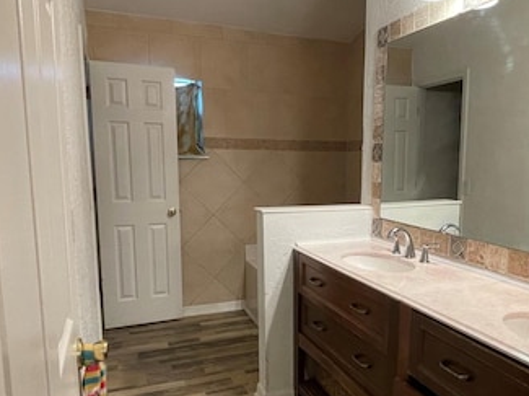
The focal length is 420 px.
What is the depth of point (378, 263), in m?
1.937
